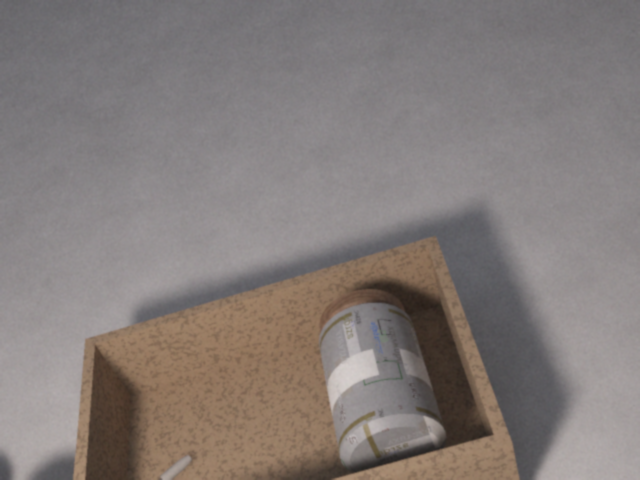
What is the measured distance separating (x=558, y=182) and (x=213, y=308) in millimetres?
346

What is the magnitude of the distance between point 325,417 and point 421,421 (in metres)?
0.120

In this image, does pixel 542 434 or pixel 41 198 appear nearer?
pixel 542 434

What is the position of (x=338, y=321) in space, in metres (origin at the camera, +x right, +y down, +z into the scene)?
(0.014, 0.062, 0.650)

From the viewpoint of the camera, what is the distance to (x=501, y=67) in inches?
37.70

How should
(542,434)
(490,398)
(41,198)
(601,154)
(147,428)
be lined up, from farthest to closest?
(41,198) → (601,154) → (147,428) → (542,434) → (490,398)

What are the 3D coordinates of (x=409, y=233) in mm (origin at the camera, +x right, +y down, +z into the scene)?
(84, -6, 807)

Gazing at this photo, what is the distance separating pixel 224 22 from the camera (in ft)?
3.954

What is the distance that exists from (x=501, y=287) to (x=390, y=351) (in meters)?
0.159

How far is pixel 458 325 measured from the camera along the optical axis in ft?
2.027

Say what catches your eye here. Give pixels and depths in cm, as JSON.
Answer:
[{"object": "jar", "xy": [377, 382], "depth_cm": 59.6}]

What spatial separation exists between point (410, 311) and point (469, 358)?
0.139 meters

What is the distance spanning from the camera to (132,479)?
685 mm

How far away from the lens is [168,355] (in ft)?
2.374

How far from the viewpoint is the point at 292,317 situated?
714 mm

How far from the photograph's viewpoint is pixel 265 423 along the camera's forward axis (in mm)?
691

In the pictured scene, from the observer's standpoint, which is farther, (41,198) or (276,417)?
(41,198)

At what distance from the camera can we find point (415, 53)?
3.356ft
